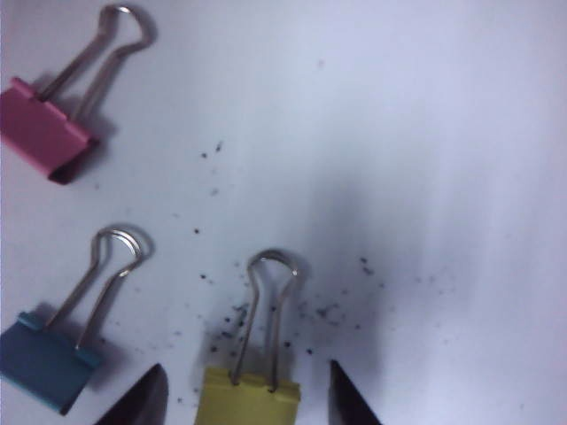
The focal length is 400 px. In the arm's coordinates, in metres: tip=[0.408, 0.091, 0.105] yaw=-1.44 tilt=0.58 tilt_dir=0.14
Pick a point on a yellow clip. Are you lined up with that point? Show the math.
Yellow clip: at (250, 393)
Going straight down, the gripper lands at: (258, 344)
Offset right in the image ≈ -0.001 m
Offset up in the image ≈ -0.010 m
Image right, in the arm's axes = (cos(yaw), sin(yaw)) = (cos(-1.44), sin(-1.44)) = (0.130, -0.991)
Image up, in the arm's axes = (-sin(yaw), cos(yaw)) = (0.991, 0.130)
Move = offset right · image right + offset up · image up = -0.001 · (0.130, -0.991) + (-0.010) · (0.991, 0.130) = (-0.010, 0.000) m
Goal = tip + move = (0.408, 0.091) + (-0.010, 0.000) = (0.398, 0.091) m
Distance to move = √((-0.010)² + 0.000²) = 0.010 m
Lined up (within 0.02 m)? 0.010 < 0.02, so yes
